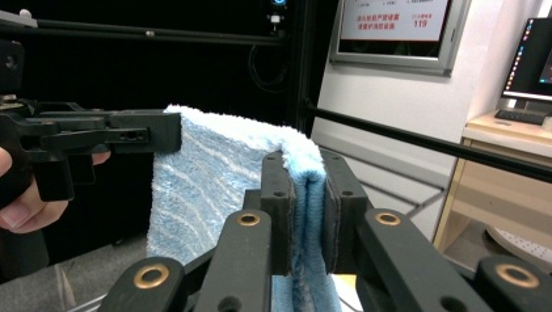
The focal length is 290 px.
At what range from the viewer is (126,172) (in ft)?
4.069

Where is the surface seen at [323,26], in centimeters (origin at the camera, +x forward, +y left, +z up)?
(135.0, -22.5, 61.4)

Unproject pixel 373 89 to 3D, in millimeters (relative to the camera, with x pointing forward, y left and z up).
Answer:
(1438, -491, 335)

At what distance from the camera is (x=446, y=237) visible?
56.34 inches

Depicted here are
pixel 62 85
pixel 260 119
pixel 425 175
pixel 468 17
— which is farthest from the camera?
pixel 260 119

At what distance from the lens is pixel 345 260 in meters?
0.079

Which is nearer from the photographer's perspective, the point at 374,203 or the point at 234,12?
the point at 234,12

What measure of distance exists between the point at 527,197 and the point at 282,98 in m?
1.165

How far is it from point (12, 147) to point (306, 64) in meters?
1.334

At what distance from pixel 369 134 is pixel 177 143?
1462 mm

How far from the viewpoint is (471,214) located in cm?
125.7

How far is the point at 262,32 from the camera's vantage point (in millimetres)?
1353

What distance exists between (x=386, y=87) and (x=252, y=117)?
690mm

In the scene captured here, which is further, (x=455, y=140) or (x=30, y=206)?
(x=455, y=140)

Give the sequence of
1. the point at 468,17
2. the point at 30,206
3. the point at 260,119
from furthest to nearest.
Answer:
the point at 260,119 → the point at 468,17 → the point at 30,206

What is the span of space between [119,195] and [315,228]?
1384mm

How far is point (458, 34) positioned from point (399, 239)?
4.443 feet

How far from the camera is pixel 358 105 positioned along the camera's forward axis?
4.978 ft

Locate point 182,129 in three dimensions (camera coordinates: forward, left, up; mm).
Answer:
(178, 58, 17)

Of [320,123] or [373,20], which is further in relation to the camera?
[320,123]

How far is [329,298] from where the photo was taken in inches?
3.54

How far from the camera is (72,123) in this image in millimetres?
156

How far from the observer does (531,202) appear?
1094mm
